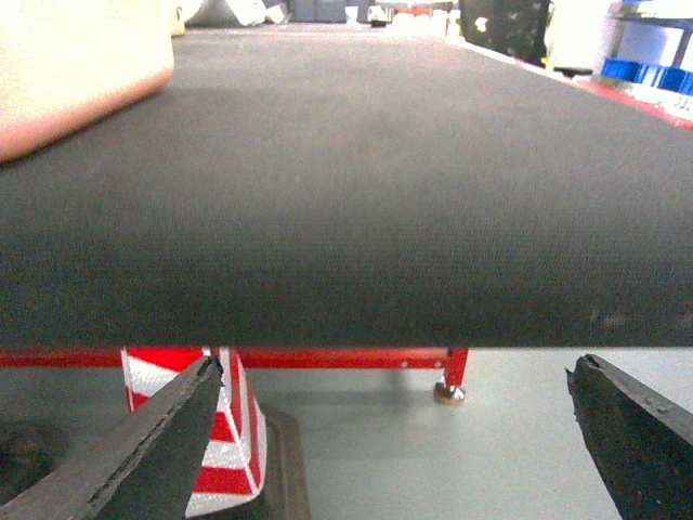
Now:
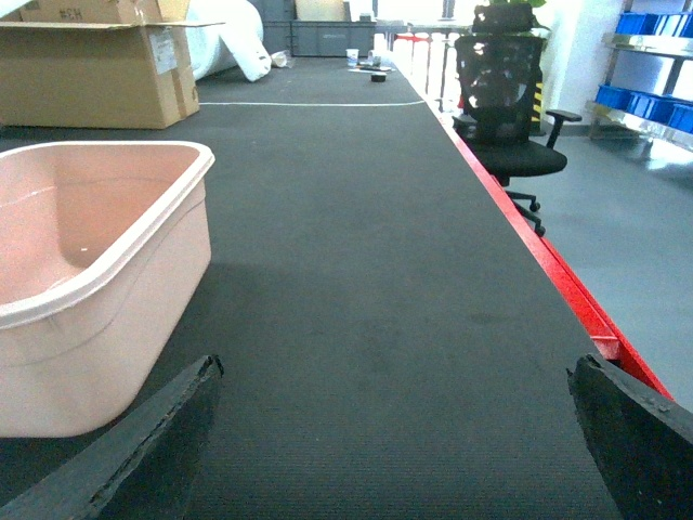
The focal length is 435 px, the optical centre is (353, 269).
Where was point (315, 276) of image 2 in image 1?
[303, 93]
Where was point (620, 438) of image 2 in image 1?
on the gripper
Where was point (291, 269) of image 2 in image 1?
[274, 90]
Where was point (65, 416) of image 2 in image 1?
out of view
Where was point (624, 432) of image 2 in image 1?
on the gripper
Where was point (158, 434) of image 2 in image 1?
on the gripper
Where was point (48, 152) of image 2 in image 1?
out of view
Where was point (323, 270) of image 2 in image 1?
[313, 90]
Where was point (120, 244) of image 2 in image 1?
out of view
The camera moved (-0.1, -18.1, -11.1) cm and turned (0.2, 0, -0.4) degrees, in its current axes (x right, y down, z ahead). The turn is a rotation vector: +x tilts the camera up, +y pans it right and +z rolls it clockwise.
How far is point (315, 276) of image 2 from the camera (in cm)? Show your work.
Same point in image 1: (303, 93)
Lens distortion: small
With the camera's turn undone = (303, 93) rotated by (-0.2, 0, 0.4) degrees = (304, 94)
Parallax in y = 94 − 276 = -182 px
Pixels from centre = 94 − 269 = -175 px
Depth = (focal length × move down − pixels from centre × move ahead) ÷ parallax = (435 × (-18.1) − (-175) × (-11.1)) ÷ (-182) = (-7873.5 − 1942.5) ÷ (-182) = -9816 ÷ (-182) = 53.9 cm
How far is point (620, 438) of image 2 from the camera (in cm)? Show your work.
Same point in image 1: it moves with the camera, so can't triangulate
Depth by eye ≈ 8.2 cm
